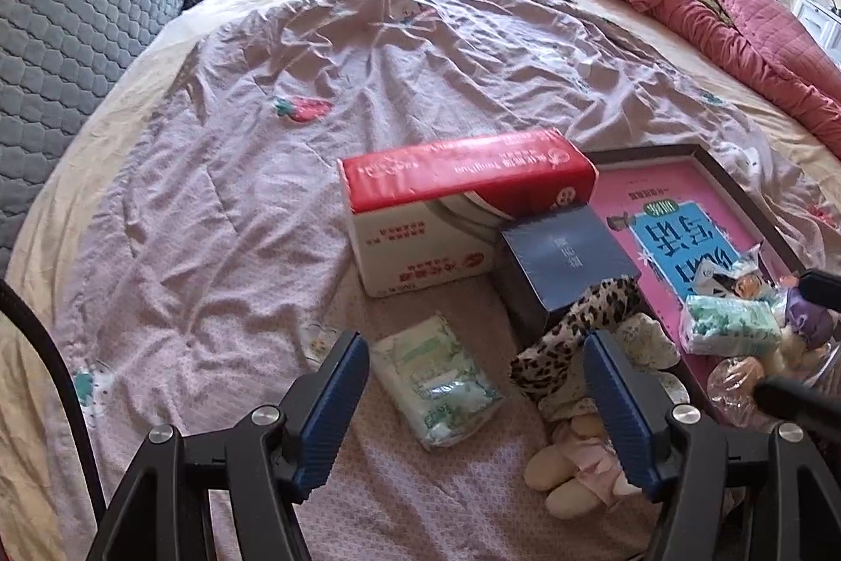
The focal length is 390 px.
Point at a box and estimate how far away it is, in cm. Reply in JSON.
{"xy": [428, 208], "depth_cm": 23.8}
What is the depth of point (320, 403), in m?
0.081
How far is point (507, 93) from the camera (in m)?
0.495
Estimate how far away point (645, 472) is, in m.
0.065
